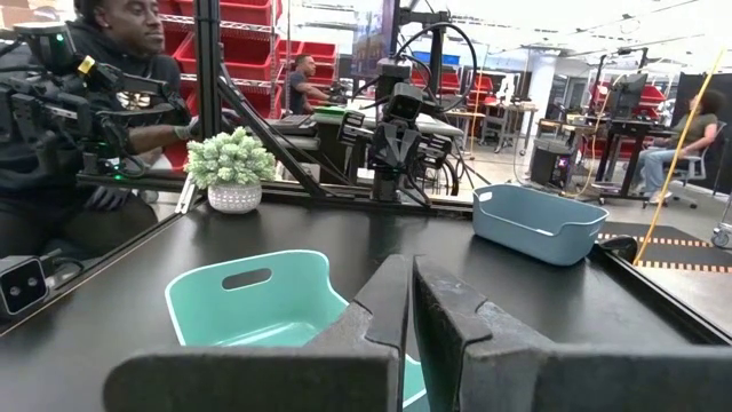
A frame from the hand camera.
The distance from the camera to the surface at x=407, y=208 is 77.5 cm.
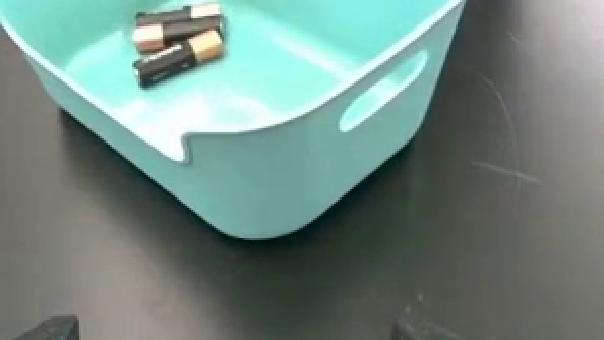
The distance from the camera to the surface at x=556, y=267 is 30.0 cm.
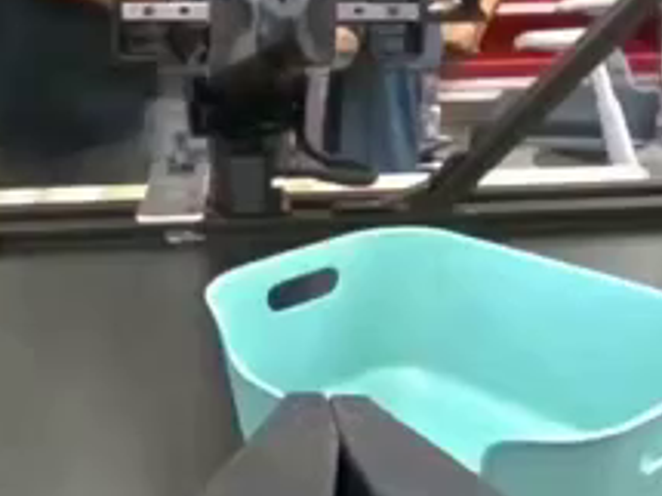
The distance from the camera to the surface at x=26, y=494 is 47.0 cm.
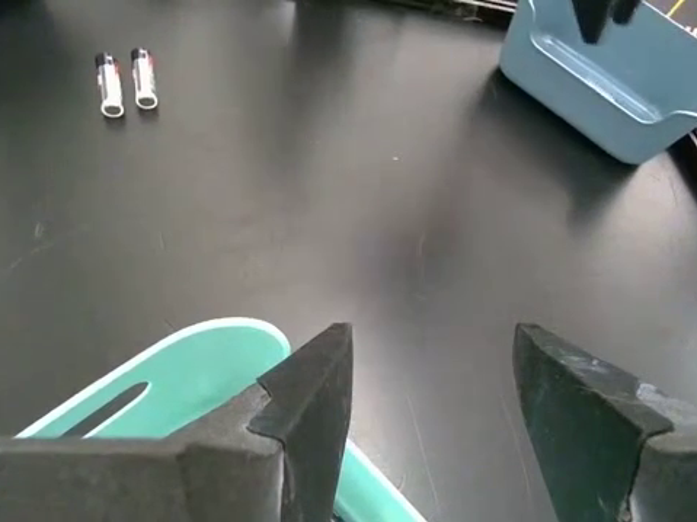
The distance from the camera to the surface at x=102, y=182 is 31.0 cm.
